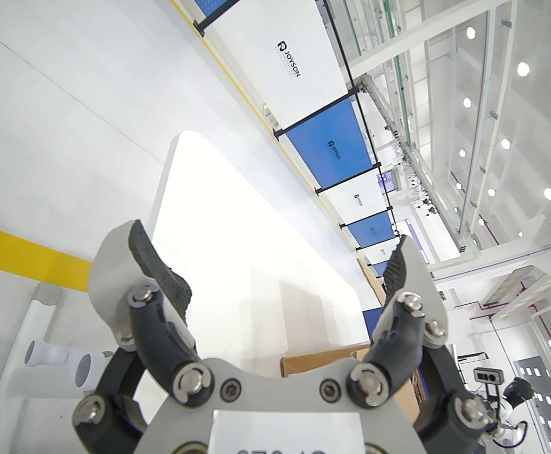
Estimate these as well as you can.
How far is the point at (506, 82) from where the picture was taken? Reply in plain English.
3272 mm, roughly.

From the point at (69, 156), how far is the point at (500, 278)? Reply in plain English.
Around 9485 mm.

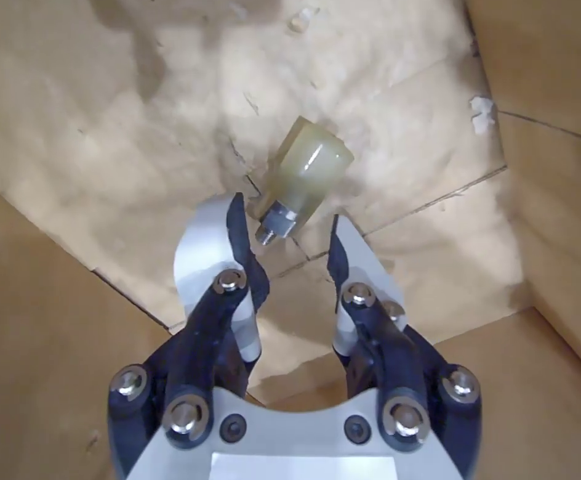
How far is the point at (501, 113) from where the picture was taken? Reply in plain English.
114 mm, roughly.

From the point at (501, 113), how far is the point at (279, 209)? Reply in plain English.
Around 100 mm.

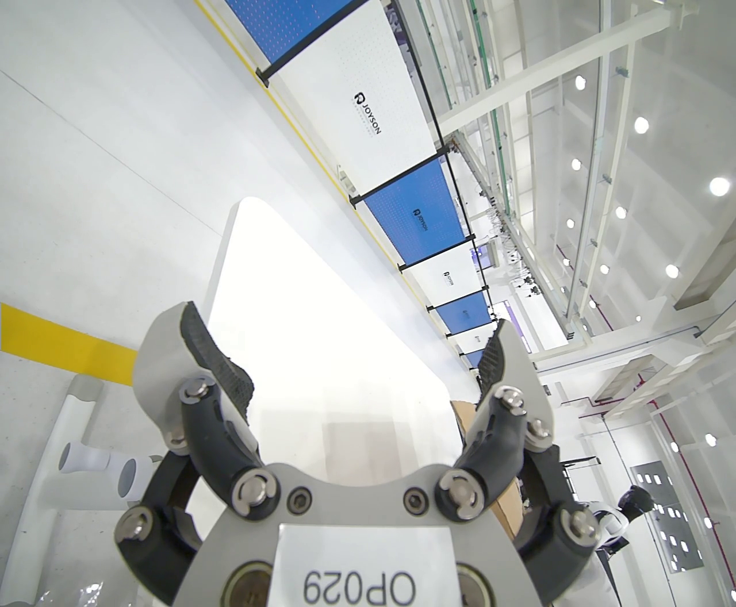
How far is the point at (511, 56) from where the picture was taken? Reply in plain English.
4304 mm, roughly.

From the point at (302, 394), how far is the point at (376, 38)? Reply in plain English.
Around 2645 mm.

